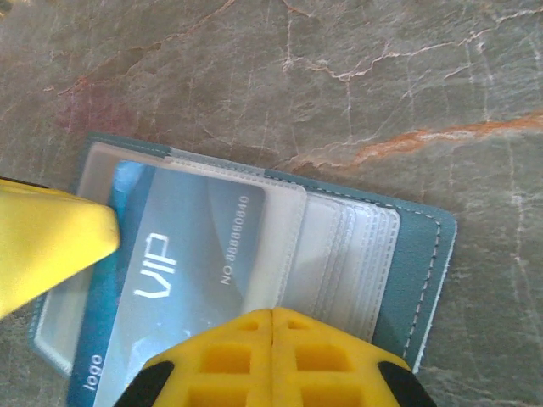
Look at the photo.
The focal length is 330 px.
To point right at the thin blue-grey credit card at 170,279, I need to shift 3 centimeters left and 1 centimeter up.
